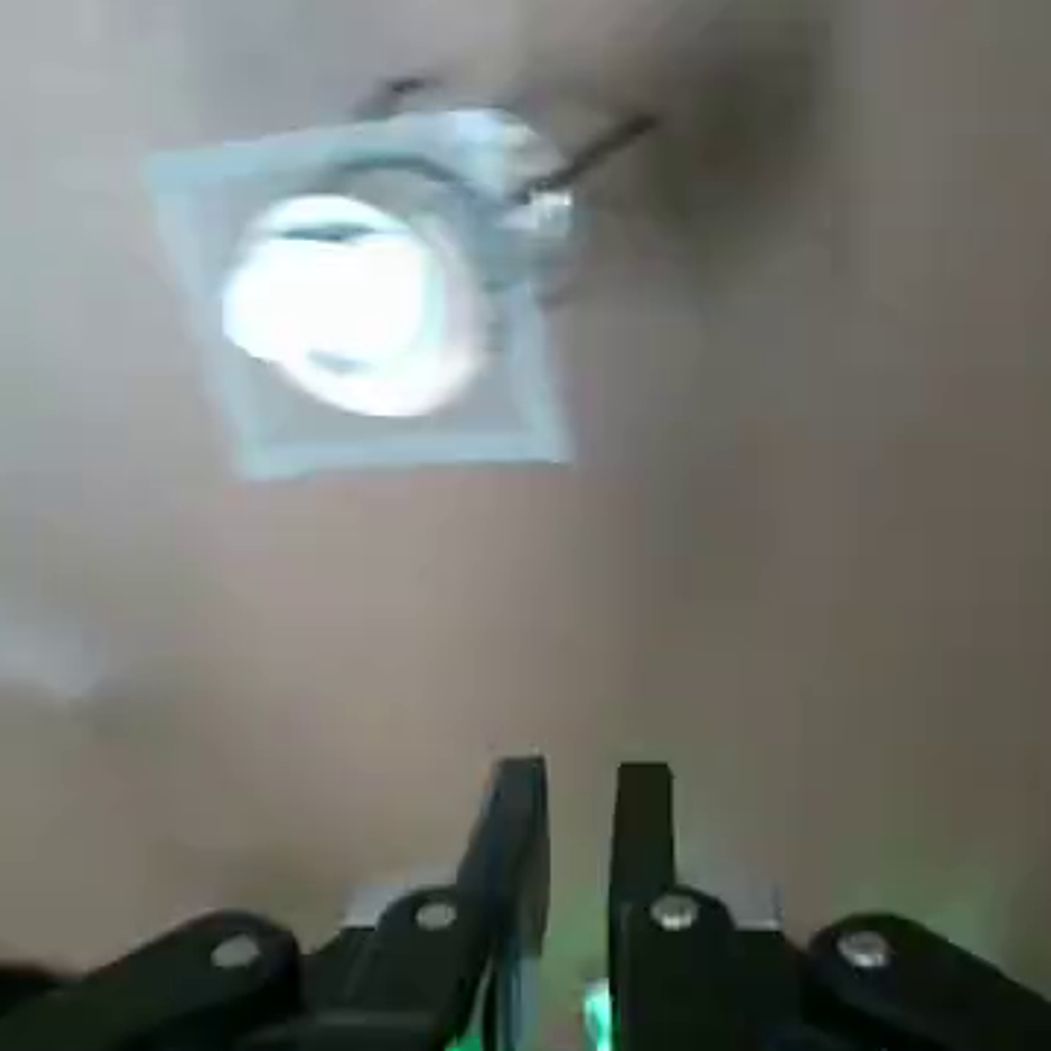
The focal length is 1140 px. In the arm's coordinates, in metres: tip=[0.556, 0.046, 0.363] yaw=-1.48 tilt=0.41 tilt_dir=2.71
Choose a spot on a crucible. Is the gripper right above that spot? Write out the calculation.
Crucible: pixel (349, 300)
Spot straight below the gripper: (811, 172)
Offset right in the image ≈ -0.142 m
Offset up in the image ≈ -0.015 m
Image right, in the arm's axes = (cos(yaw), sin(yaw)) = (cos(-1.48), sin(-1.48)) = (0.091, -0.996)
Image up, in the arm's axes = (-sin(yaw), cos(yaw)) = (0.996, 0.091)
Move = offset right × image right + offset up × image up = -0.142 × (0.091, -0.996) + (-0.015) × (0.996, 0.091) = (-0.028, 0.140) m
Target = tip + move = (0.556, 0.046) + (-0.028, 0.140) = (0.528, 0.186) m
Distance to move = √((-0.028)² + 0.140²) = 0.143 m
Lined up (within 0.02 m)? 0.143 ≥ 0.02, so no
